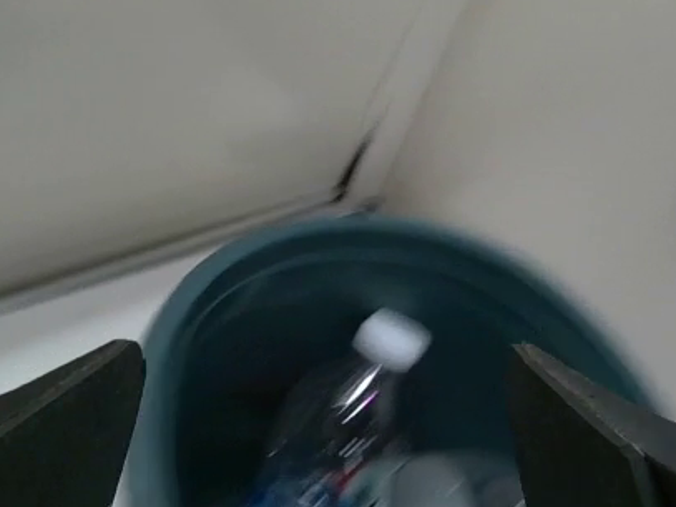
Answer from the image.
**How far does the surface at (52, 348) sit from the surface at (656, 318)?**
482 millimeters.

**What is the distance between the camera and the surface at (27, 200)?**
444 millimeters.

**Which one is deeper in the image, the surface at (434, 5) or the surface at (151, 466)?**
The surface at (434, 5).

